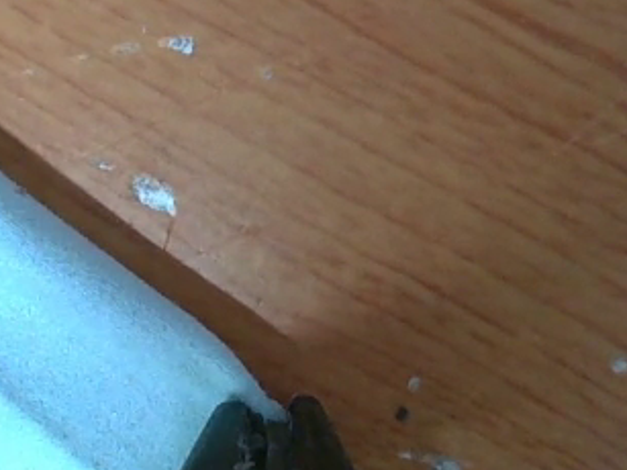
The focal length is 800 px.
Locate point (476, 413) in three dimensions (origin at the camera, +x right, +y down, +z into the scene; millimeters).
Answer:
(19, 20, 95)

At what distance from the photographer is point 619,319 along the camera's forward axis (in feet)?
0.295

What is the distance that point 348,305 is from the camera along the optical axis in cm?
9.5

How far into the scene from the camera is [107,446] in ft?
0.336

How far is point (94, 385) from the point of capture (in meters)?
0.100

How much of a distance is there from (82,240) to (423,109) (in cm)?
4.4

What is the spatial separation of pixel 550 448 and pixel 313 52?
2.05 inches

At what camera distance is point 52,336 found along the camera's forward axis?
100 mm

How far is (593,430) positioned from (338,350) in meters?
0.029

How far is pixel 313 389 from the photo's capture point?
0.322 ft

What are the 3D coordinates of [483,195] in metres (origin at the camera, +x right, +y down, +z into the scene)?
(0.018, -0.005, 0.089)

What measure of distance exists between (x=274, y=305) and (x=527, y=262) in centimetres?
2.9

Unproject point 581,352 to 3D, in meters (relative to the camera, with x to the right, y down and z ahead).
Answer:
(0.029, 0.013, 0.092)

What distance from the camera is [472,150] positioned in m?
0.088

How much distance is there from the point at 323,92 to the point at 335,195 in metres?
0.012

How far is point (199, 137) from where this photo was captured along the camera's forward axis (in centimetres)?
9.3

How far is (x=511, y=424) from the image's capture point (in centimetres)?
9.5

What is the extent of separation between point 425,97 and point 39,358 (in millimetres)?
58
